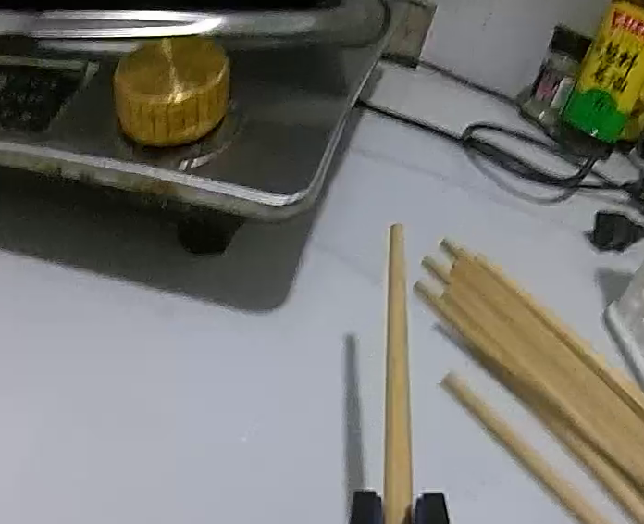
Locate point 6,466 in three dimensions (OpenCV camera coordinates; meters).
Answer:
(-0.102, 0.058, 0.151)

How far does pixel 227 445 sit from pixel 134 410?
34 millimetres

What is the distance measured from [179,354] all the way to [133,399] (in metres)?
0.027

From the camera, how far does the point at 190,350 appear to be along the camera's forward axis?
20.6cm

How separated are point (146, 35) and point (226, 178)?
11.6 centimetres

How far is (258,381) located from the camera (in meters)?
0.199

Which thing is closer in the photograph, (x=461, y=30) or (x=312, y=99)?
(x=312, y=99)

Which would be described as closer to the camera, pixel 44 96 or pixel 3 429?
pixel 3 429

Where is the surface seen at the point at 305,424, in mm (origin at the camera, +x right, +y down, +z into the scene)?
(-6, 55, 187)

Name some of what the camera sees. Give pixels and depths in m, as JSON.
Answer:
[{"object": "single chopstick", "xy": [398, 380], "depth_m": 0.150}, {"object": "gas stove", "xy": [102, 129], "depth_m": 0.192}]

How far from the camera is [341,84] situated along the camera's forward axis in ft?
0.771

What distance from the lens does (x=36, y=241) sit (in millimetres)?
243

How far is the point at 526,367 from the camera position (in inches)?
8.86

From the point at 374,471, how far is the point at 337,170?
0.212 m

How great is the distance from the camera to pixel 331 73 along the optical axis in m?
0.248

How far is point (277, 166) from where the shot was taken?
189mm

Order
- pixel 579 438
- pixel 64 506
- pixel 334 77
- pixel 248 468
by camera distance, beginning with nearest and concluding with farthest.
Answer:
1. pixel 64 506
2. pixel 248 468
3. pixel 579 438
4. pixel 334 77

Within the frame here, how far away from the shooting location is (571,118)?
0.500 metres
